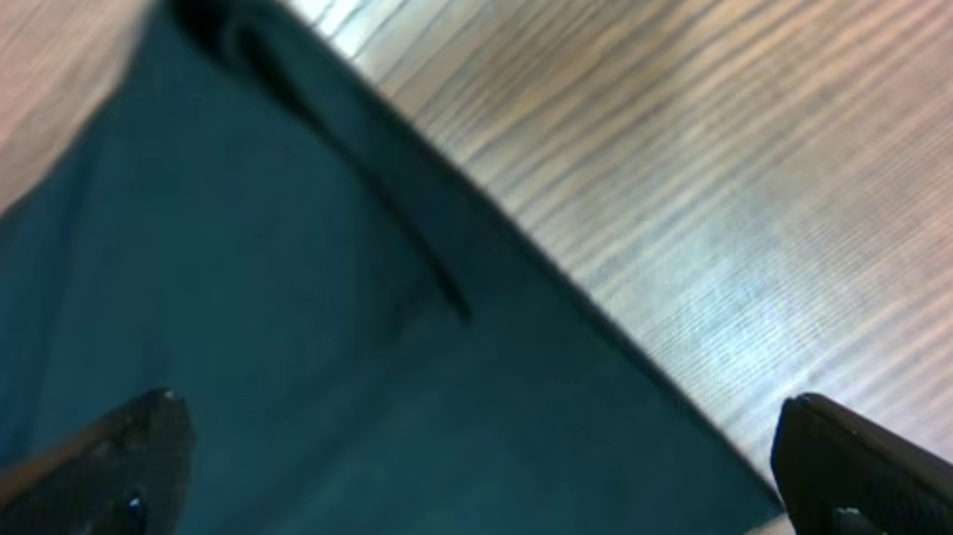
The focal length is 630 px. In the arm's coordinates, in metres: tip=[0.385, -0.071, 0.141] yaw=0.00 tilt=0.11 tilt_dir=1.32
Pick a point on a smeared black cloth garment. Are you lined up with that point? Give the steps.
Smeared black cloth garment: at (252, 258)
Spot straight below the gripper: (474, 161)
Offset right in the image ≈ -0.088 m
Offset up in the image ≈ -0.041 m
Image right, in the arm's axes = (cos(yaw), sin(yaw)) = (cos(0.00), sin(0.00)) = (1.000, 0.000)
Image up, in the arm's axes = (-sin(yaw), cos(yaw)) = (0.000, 1.000)
Move = offset right * image right + offset up * image up = -0.088 * (1.000, 0.000) + (-0.041) * (0.000, 1.000) = (-0.088, -0.041) m
Goal = tip + move = (0.385, -0.071) + (-0.088, -0.041) = (0.297, -0.112) m
Distance to move = sqrt((-0.088)^2 + (-0.041)^2) = 0.097 m
Lined up (within 0.02 m)? 0.097 >= 0.02, so no
